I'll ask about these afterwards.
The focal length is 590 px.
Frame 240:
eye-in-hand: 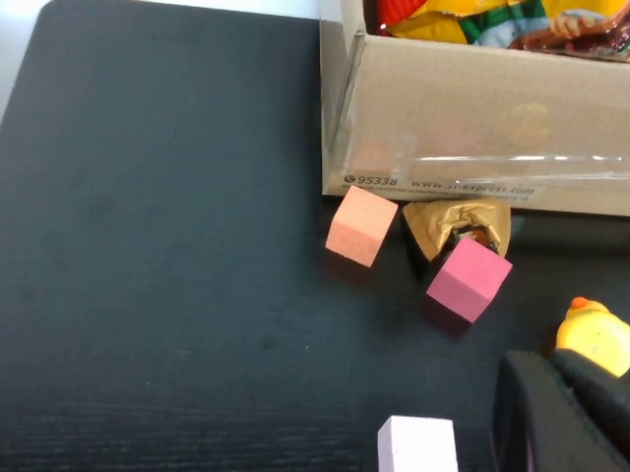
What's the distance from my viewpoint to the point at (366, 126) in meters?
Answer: That's 0.409 m.
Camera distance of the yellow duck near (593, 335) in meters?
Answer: The depth is 0.404 m.
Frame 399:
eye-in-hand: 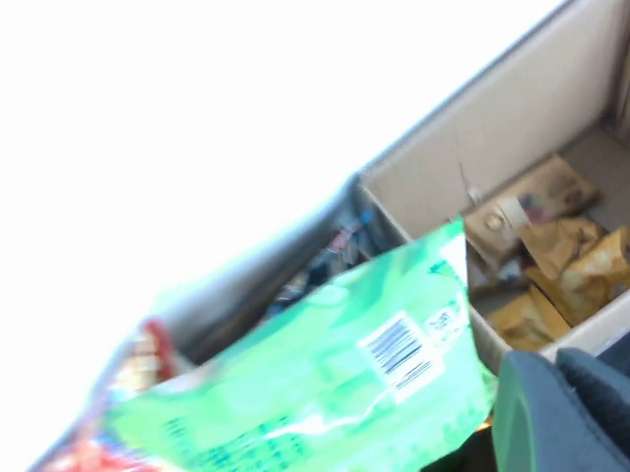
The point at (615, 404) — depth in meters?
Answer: The camera is 0.090 m from the point at (615, 404).
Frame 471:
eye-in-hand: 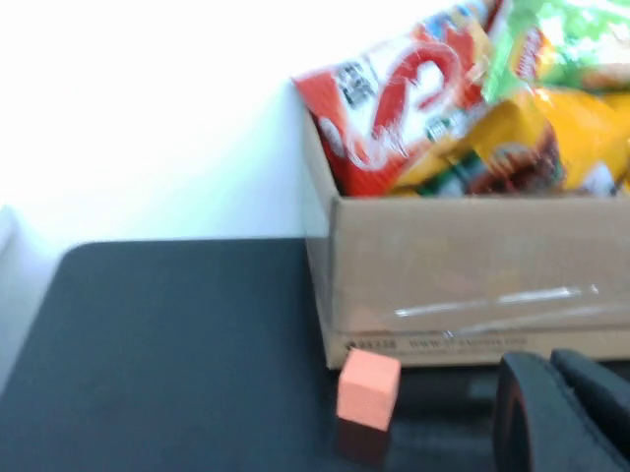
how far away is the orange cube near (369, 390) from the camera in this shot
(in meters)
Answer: 0.440 m or so.
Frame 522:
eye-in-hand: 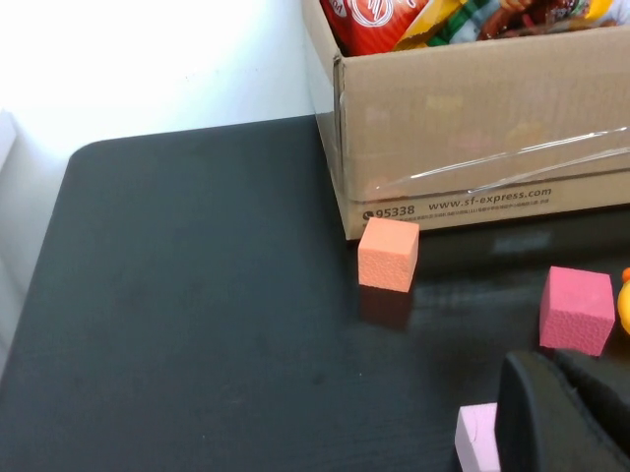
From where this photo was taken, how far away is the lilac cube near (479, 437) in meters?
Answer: Maybe 0.319 m.
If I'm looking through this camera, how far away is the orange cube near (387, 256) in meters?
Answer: Approximately 0.436 m.
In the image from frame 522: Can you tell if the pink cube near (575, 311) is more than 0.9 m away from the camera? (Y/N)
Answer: N.
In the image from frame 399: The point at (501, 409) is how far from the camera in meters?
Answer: Close to 0.110 m.
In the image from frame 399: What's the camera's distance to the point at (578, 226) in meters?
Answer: Somewhere near 0.586 m.
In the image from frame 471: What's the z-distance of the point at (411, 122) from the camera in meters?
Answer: 0.506 m from the camera.
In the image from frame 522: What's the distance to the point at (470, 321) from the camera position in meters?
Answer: 0.423 m.
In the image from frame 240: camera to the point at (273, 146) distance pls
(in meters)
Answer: The point at (273, 146) sits about 0.515 m away.
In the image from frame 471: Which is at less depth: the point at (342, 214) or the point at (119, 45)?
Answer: Going with the point at (342, 214).
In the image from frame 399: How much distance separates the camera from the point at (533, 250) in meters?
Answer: 0.585 m.
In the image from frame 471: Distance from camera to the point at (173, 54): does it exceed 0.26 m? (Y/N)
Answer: Y.
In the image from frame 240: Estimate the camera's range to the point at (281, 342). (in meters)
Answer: 0.409 m from the camera.
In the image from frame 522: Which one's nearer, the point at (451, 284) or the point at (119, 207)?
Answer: The point at (451, 284) is closer.
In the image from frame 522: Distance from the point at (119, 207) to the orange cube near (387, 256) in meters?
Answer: About 0.272 m.
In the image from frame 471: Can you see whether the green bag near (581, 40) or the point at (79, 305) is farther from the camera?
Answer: That's the point at (79, 305).
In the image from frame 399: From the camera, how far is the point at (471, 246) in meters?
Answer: It's 0.608 m away.
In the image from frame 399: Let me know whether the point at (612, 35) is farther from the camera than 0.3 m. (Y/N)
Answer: Y.
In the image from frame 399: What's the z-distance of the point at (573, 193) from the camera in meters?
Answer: The camera is 0.603 m from the point at (573, 193).
